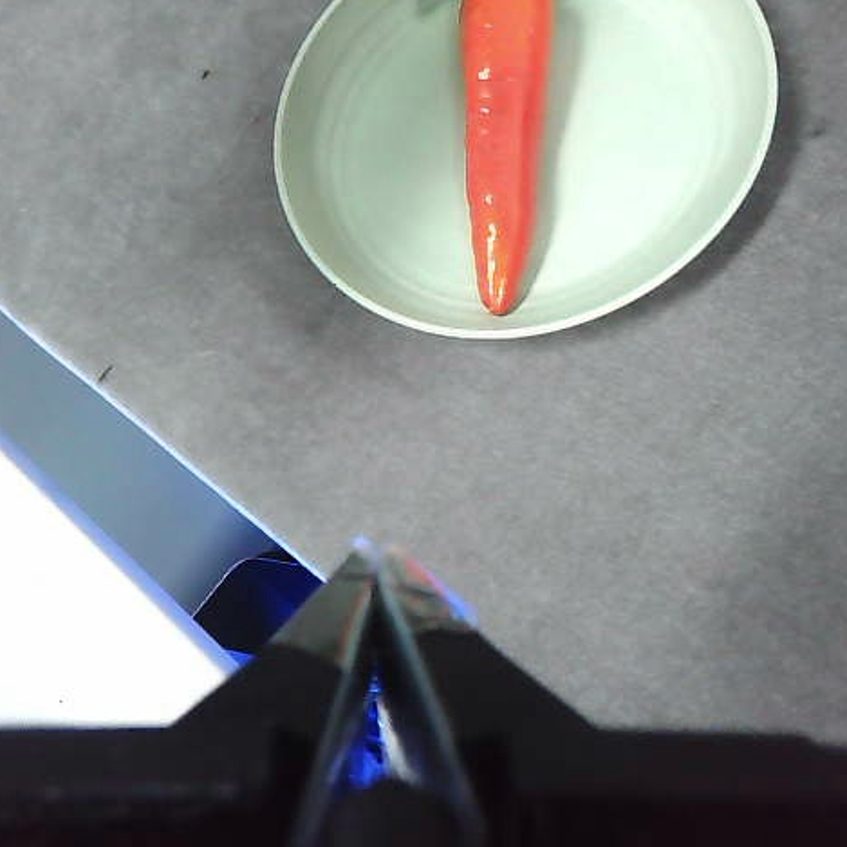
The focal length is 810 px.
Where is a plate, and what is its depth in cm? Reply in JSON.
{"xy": [661, 93], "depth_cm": 33.1}
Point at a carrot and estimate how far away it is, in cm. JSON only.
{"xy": [504, 15], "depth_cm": 31.9}
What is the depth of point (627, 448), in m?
0.302
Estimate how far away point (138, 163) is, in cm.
39.8
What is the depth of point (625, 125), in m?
0.332
